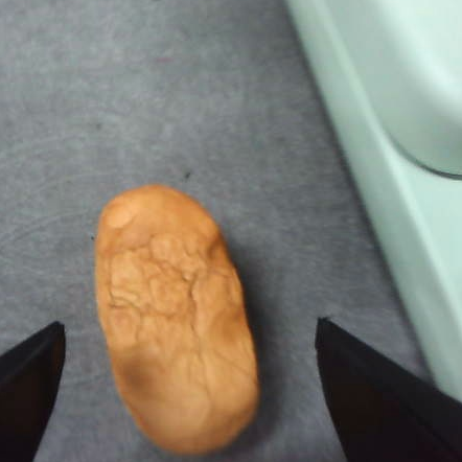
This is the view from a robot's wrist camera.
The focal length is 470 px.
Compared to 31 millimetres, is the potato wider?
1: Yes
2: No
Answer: 1
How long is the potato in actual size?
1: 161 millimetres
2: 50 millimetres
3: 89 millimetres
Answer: 3
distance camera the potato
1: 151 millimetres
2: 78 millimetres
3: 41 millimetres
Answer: 1
